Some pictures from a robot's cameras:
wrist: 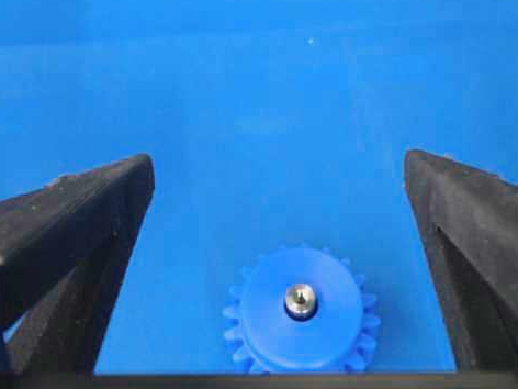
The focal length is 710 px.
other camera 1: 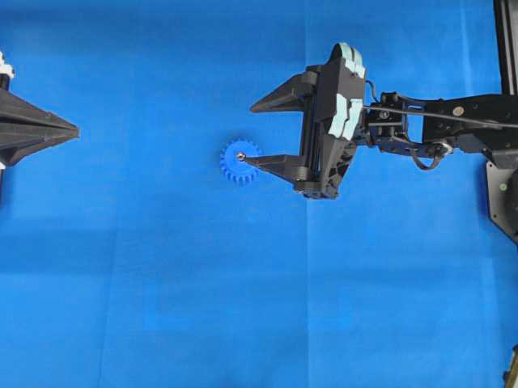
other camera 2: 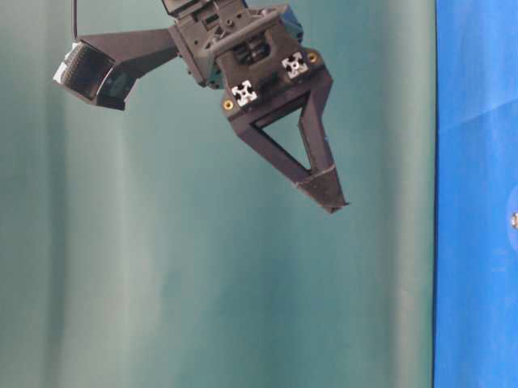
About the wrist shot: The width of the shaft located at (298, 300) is 1.2 cm.
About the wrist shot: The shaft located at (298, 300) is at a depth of 27.6 cm.
